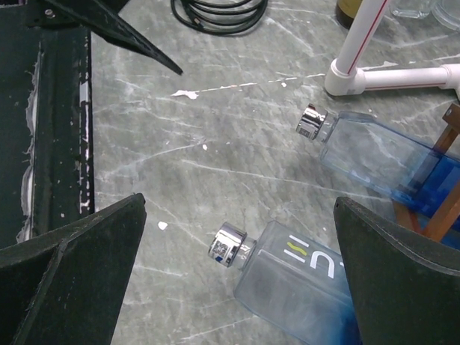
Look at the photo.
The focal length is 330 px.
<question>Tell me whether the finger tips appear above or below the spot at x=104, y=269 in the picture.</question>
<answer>In the picture, the finger tips are above the spot at x=104, y=269.</answer>
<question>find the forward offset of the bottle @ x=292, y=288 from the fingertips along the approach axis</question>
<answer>Around 0.2 inches forward.</answer>
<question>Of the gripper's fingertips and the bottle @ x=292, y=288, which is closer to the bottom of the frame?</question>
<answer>The bottle @ x=292, y=288 is closer to the bottom edge than the gripper's fingertips.</answer>
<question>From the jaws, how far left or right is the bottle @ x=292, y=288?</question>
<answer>Close to 1.5 inches to the right.</answer>
